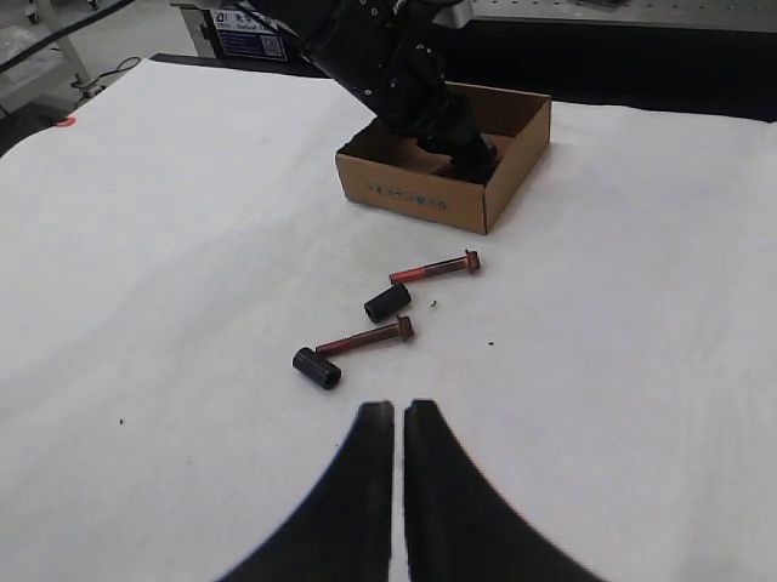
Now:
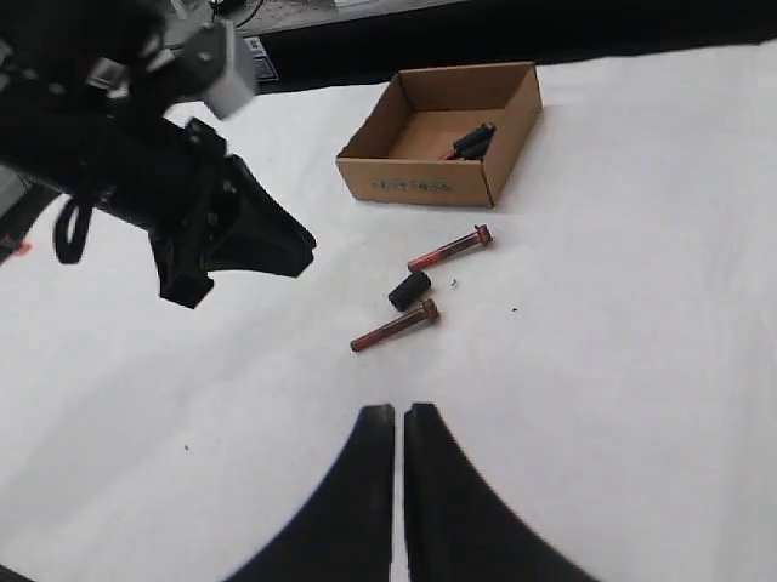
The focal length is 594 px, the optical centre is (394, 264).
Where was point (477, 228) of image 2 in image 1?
[468, 253]
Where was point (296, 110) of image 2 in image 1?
[301, 98]
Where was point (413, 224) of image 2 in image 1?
[401, 236]
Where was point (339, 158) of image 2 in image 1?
[339, 153]
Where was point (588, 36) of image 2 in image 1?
[605, 83]
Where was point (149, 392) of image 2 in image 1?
[93, 359]
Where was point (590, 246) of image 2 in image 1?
[578, 292]
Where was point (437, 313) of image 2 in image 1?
[412, 331]
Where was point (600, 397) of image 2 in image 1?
[566, 448]
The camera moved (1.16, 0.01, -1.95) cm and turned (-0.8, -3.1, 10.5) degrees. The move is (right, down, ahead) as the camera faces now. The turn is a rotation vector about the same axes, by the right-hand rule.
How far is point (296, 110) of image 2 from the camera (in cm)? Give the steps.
In image 1: (301, 98)
Lens distortion: small
Corrected for the turn = (301, 98) rotated by (0.8, 3.1, -10.5) degrees = (304, 107)
Shift in x = 304 - 296 = 8 px, too small to triangulate
Estimated depth ≈ 74.8 cm
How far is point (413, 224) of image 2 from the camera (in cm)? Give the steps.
In image 1: (401, 236)
Lens distortion: small
Corrected for the turn = (401, 236) rotated by (0.8, 3.1, -10.5) degrees = (427, 224)
Shift in x = 427 - 413 = 14 px
Pixels from centre = 427 - 394 = 33 px
Depth = (focal length · move right - pixels from centre · move ahead) / shift = (594 · 1.16 - 33 · (-1.95)) / 14 = (689.04 - (-64.35)) / 14 = 753.39 / 14 = 53.8 cm
